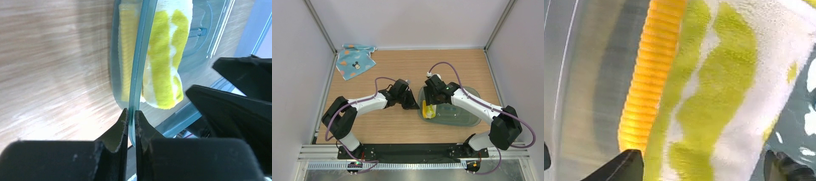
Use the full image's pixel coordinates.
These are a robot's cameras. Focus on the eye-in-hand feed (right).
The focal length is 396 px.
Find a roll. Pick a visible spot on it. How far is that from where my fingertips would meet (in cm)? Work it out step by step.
Where the fingertips would meet: pixel (701, 158), depth ~ 14.9 cm
Roll: pixel (717, 92), depth ~ 16.3 cm
Ahead = object depth - fingertip depth = 16.3 - 14.9 = 1.4 cm
Right of the fingertips ~ 0.7 cm
Down from the fingertips ~ -2.5 cm
Distance = sqrt(ahead**2 + right**2 + down**2) = sqrt(1.4**2 + 0.7**2 + (-2.5)**2) = 2.9 cm
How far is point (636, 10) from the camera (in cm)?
22.2
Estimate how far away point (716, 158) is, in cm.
16.8
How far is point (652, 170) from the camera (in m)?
0.17
